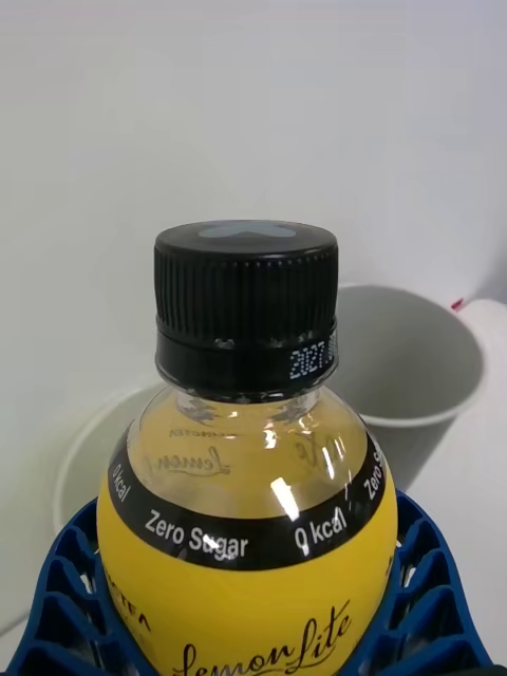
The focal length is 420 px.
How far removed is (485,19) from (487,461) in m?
0.52

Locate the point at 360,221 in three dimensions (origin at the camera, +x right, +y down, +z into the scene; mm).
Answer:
(117, -128, 445)

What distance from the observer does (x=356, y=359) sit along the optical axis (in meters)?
0.54

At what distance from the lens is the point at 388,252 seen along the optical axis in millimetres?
506

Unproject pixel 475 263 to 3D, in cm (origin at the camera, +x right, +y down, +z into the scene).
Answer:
(36.0, -12.4, 66.4)

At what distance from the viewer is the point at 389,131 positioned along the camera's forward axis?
1.347 ft

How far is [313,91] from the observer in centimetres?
34.2

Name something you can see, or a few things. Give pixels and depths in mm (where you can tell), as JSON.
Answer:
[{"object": "gray bin", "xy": [424, 370], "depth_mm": 480}, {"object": "light green bin", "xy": [79, 466], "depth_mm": 339}, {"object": "bottle", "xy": [249, 496]}]

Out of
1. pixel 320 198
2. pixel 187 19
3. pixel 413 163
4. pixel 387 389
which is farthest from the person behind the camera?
pixel 387 389

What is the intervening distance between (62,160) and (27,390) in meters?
0.16

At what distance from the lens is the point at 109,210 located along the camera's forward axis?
11.52 inches

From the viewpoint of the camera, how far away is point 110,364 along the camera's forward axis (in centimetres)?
34.2

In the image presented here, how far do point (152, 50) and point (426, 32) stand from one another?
278 millimetres

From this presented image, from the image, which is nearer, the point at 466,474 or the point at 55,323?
the point at 55,323

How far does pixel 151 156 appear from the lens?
0.961 ft

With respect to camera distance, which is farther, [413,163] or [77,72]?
[413,163]

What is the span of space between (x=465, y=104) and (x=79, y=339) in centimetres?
48.2

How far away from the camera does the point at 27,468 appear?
0.34 metres
